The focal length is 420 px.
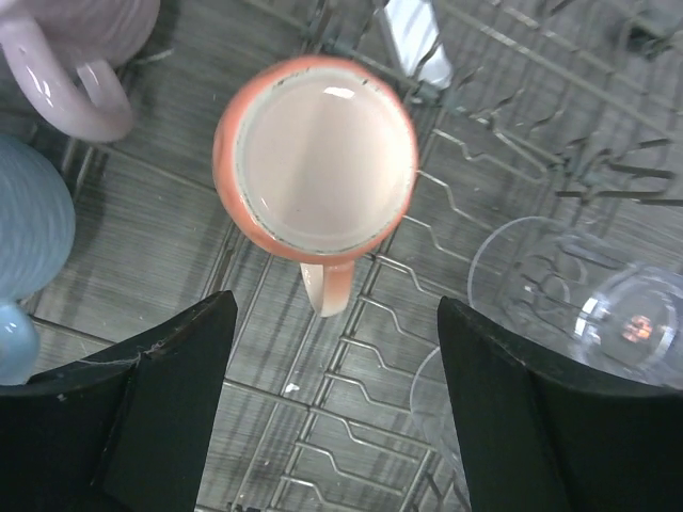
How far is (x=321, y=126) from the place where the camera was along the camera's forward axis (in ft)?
0.511

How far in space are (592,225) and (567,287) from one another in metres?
0.153

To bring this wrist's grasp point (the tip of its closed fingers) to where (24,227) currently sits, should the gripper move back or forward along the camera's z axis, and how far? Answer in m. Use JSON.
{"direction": "forward", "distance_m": 0.034}

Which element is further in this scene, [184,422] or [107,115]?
[107,115]

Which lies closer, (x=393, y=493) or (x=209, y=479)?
(x=209, y=479)

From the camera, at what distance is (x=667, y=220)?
34.4cm

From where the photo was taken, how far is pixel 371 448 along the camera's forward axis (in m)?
0.329

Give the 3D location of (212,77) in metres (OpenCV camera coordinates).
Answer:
(-0.083, -0.116, 0.266)

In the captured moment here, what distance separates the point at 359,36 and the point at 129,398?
0.258 m

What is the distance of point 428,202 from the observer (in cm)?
30.5

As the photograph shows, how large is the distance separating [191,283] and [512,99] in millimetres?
263

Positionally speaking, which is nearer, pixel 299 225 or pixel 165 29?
pixel 299 225

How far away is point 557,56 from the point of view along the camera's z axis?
0.303m

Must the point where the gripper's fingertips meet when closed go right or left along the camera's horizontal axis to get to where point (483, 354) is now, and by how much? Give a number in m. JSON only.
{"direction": "right", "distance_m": 0.038}

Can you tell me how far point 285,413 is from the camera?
311mm

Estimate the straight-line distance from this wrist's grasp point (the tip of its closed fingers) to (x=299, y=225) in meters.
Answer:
0.035

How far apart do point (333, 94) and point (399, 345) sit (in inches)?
8.37

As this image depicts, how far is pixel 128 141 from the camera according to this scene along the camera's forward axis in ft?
0.863

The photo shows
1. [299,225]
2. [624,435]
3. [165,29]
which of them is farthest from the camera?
[165,29]

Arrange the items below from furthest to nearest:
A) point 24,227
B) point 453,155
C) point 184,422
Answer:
point 453,155, point 24,227, point 184,422

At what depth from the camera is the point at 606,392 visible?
0.065 meters

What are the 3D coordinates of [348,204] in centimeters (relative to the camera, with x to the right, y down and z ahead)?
(0.2, -2.1, 16.4)

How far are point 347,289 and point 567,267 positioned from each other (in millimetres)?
119

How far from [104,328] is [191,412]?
0.685 feet

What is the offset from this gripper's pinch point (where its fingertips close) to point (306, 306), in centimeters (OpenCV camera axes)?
(-2.3, 1.8, 15.2)

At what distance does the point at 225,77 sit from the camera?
0.267 m

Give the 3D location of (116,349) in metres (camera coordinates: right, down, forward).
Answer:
(-0.052, 0.021, 0.095)
